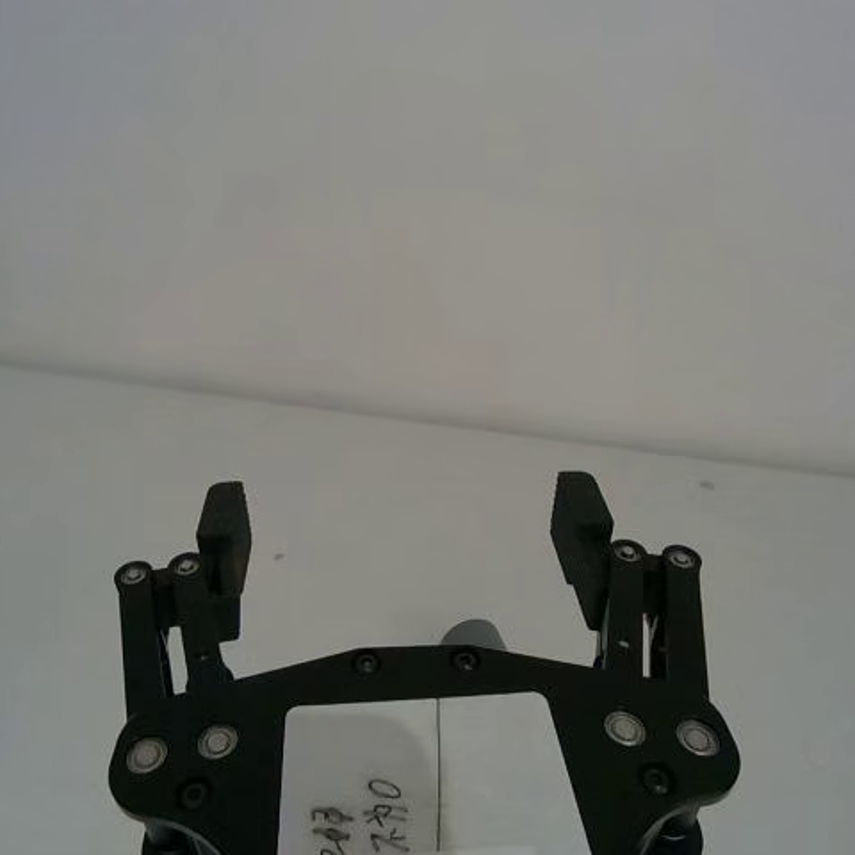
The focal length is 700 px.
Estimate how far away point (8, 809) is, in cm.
25.9
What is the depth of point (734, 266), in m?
0.408
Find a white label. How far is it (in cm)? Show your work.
Position in the image: (357, 768)
Edges: (284, 773), (567, 773)
Size in the image = 567 − 284 = 283 px
Physical size ≈ 4.3 cm
Depth = focal length × physical size / size in the image = 700 × 4.3 / 283 = 10.6 cm
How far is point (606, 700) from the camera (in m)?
0.115
